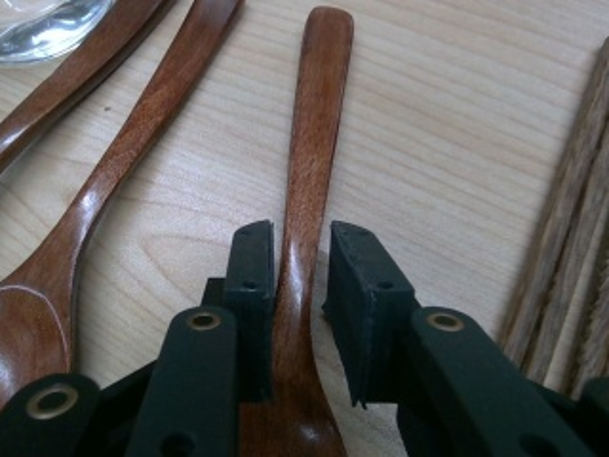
How far is the wooden spoon at x=311, y=162 beyond the surface at x=406, y=353 as seen from the camera in inches? Digits only.
Answer: 2.1
Which one is more distant from the lens: the surface at x=353, y=423 or the surface at x=71, y=31?
Answer: surface at x=71, y=31
If I'm looking through this camera, how far away is the surface at x=366, y=107 in inches? Digits only.
Answer: 5.4
